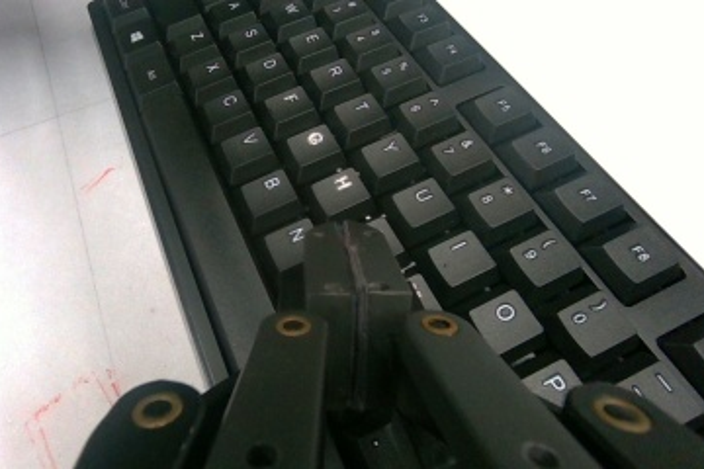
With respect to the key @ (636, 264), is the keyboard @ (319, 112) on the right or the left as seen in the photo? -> Left.
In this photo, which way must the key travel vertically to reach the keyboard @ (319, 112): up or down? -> Up.
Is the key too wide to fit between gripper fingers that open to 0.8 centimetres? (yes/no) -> Yes.
